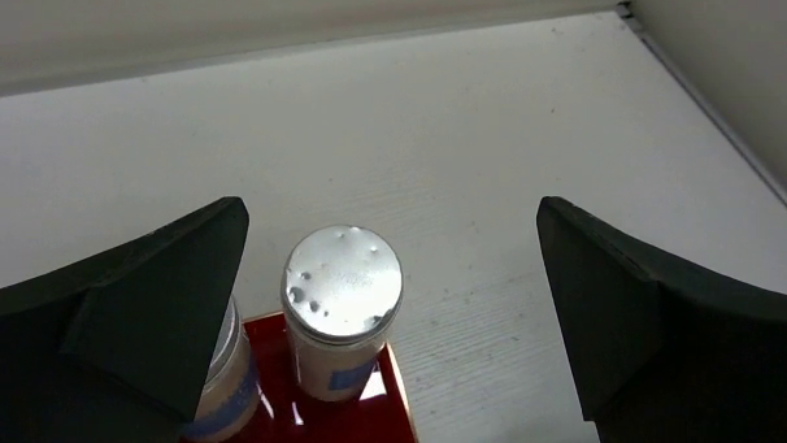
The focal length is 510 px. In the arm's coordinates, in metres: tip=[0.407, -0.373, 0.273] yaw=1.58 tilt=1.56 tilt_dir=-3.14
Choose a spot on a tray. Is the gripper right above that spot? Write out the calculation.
Tray: pixel (370, 425)
Where the gripper would land: (353, 334)
Gap right in the image ≈ 0.026 m
Gap up in the image ≈ -0.010 m
Image right, in the arm's axes = (cos(yaw), sin(yaw)) = (cos(1.58), sin(1.58)) = (-0.009, 1.000)
Image up, in the arm's axes = (-sin(yaw), cos(yaw)) = (-1.000, -0.009)
Move = gap right · image right + gap up · image up = 0.026 · (-0.009, 1.000) + (-0.010) · (-1.000, -0.009) = (0.010, 0.026) m
New position = tip + move = (0.407, -0.373) + (0.010, 0.026) = (0.417, -0.347) m
Length of the move = √(0.010² + 0.026²) = 0.028 m
Lined up (within 0.02 m)? 0.028 ≥ 0.02, so no
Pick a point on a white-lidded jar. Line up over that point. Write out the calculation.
White-lidded jar: pixel (229, 399)
Where the gripper would land: (353, 334)
Gap right in the image ≈ -0.057 m
Gap up in the image ≈ -0.017 m
Image right, in the arm's axes = (cos(yaw), sin(yaw)) = (cos(1.58), sin(1.58)) = (-0.009, 1.000)
Image up, in the arm's axes = (-sin(yaw), cos(yaw)) = (-1.000, -0.009)
Move = gap right · image right + gap up · image up = -0.057 · (-0.009, 1.000) + (-0.017) · (-1.000, -0.009) = (0.018, -0.057) m
New position = tip + move = (0.407, -0.373) + (0.018, -0.057) = (0.425, -0.430) m
Length of the move = √(0.018² + (-0.057)²) = 0.060 m
Lined up already (within 0.02 m)? 0.060 ≥ 0.02, so no
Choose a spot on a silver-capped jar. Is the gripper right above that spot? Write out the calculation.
Silver-capped jar: pixel (342, 274)
Where the gripper would land: (353, 334)
Gap right in the image ≈ -0.008 m
Gap up in the image ≈ 0.026 m
Image right, in the arm's axes = (cos(yaw), sin(yaw)) = (cos(1.58), sin(1.58)) = (-0.009, 1.000)
Image up, in the arm's axes = (-sin(yaw), cos(yaw)) = (-1.000, -0.009)
Move = gap right · image right + gap up · image up = -0.008 · (-0.009, 1.000) + 0.026 · (-1.000, -0.009) = (-0.026, -0.008) m
New position = tip + move = (0.407, -0.373) + (-0.026, -0.008) = (0.381, -0.381) m
Length of the move = √((-0.026)² + (-0.008)²) = 0.027 m
Lined up (within 0.02 m)? 0.027 ≥ 0.02, so no
